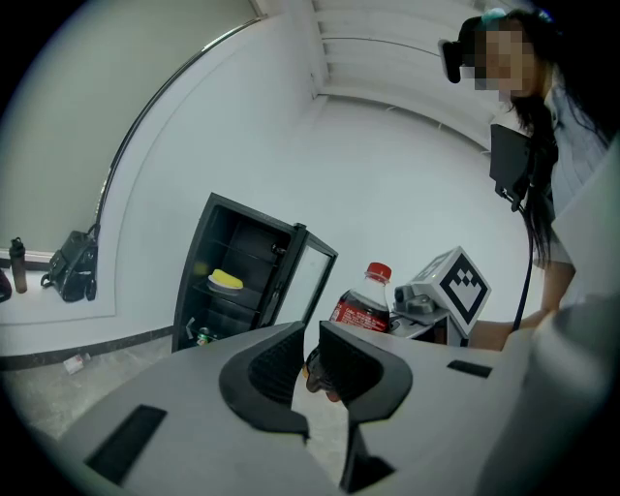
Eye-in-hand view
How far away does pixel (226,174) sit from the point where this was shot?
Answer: About 84.5 cm.
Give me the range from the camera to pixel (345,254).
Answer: The camera is 105.5 cm from pixel (345,254).
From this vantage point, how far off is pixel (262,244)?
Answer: It's about 80.1 cm away.
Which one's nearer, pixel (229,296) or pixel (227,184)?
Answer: It looks like pixel (229,296) is nearer.
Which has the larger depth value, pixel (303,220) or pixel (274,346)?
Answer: Pixel (303,220) is further away.
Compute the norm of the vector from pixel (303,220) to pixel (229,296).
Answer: Just about 75.0 cm.
